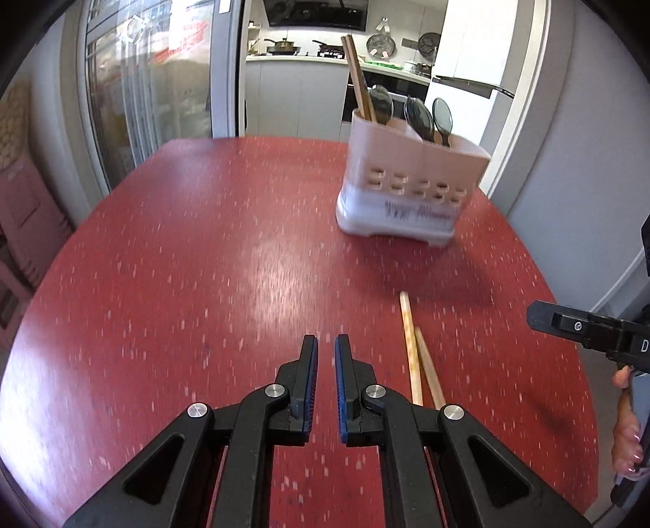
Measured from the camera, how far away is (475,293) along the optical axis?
0.216 metres

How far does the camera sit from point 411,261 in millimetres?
231

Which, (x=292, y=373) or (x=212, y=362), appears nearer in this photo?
(x=292, y=373)

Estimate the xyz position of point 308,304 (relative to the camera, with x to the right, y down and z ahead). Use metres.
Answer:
(-0.014, 0.020, 0.181)

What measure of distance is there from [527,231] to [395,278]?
52.6 cm

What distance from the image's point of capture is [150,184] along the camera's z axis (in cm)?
27.2

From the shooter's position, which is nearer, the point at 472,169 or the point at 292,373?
the point at 292,373

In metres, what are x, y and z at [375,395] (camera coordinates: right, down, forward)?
(0.015, 0.038, 0.073)

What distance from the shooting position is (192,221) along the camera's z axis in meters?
0.227

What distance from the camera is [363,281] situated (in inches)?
8.07

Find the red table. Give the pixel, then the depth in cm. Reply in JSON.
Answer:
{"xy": [182, 263], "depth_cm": 18.9}

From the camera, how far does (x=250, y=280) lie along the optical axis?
0.617ft

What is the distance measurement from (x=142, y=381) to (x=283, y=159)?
1.140 ft

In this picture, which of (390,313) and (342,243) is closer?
(390,313)

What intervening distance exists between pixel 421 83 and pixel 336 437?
2.017 metres

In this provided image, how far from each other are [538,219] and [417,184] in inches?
19.17

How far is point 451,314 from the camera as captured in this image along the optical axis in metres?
0.194

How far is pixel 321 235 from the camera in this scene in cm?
23.6
